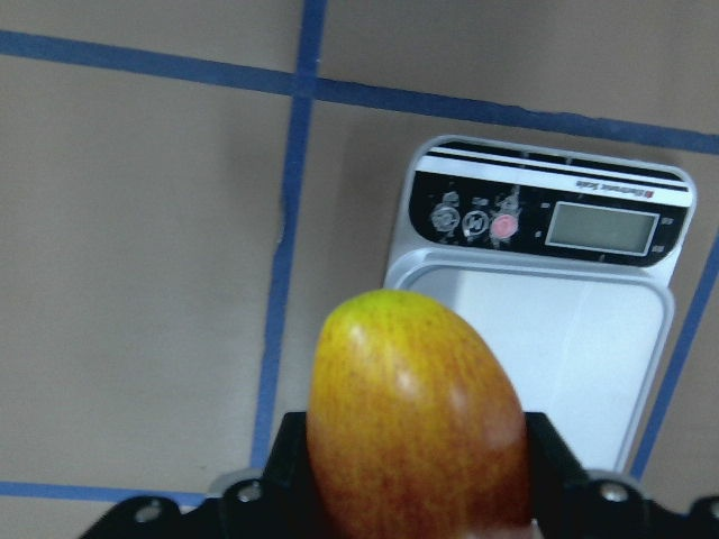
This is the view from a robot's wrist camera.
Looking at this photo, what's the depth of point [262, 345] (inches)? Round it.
Roughly 12in.

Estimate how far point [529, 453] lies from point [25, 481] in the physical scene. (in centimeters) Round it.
31cm or so.

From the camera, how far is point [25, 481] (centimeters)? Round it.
Around 31cm.

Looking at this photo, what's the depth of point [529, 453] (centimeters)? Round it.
Roughly 14cm from the viewpoint.

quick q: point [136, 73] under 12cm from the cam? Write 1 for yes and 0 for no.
0

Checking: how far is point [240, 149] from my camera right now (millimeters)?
It's roughly 255mm from the lens.

